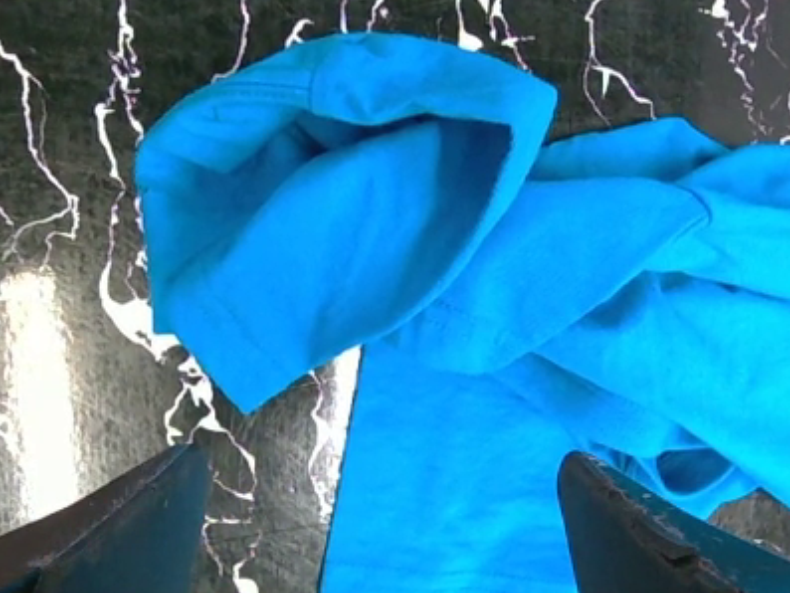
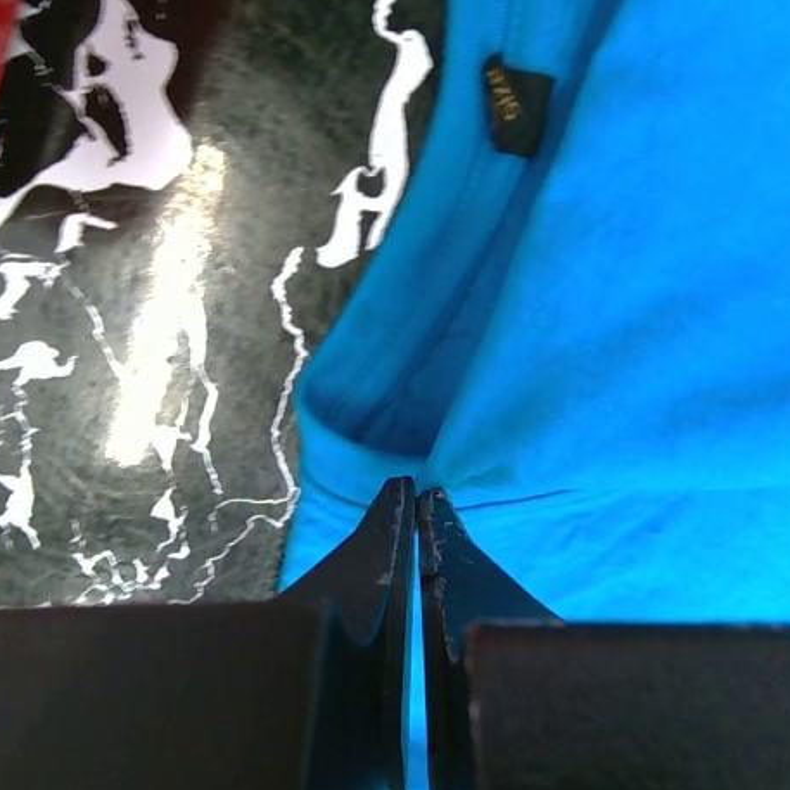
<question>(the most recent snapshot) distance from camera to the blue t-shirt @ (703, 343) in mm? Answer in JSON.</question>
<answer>{"value_mm": 167}</answer>
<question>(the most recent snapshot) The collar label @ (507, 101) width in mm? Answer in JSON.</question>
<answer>{"value_mm": 13}</answer>
